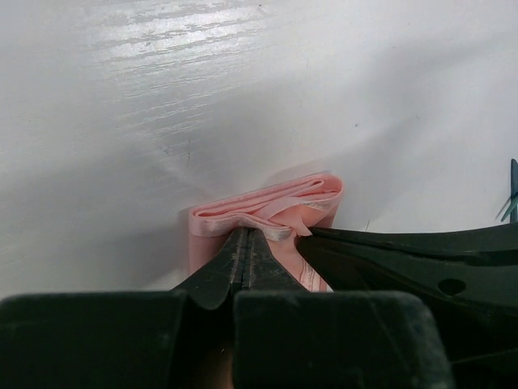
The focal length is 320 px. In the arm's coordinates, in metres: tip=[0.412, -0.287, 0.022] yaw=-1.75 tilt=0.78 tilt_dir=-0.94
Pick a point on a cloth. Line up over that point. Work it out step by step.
Cloth: pixel (281, 210)
Spot straight below the gripper: (239, 227)
Gap right in the image ≈ 0.019 m
Gap up in the image ≈ 0.008 m
Image right, in the arm's axes = (cos(yaw), sin(yaw)) = (cos(-1.75), sin(-1.75)) = (-0.178, -0.984)
Image up, in the arm's axes = (-sin(yaw), cos(yaw)) = (0.984, -0.178)
Move = gap right * image right + gap up * image up = 0.019 * (-0.178, -0.984) + 0.008 * (0.984, -0.178) = (0.004, -0.020) m
Target = tip + move = (0.412, -0.287) + (0.004, -0.020) = (0.416, -0.307) m
Length of the move = sqrt(0.004^2 + (-0.020)^2) = 0.02040 m
Lined up to begin with (within 0.02 m)? 0.02040 >= 0.02, so no
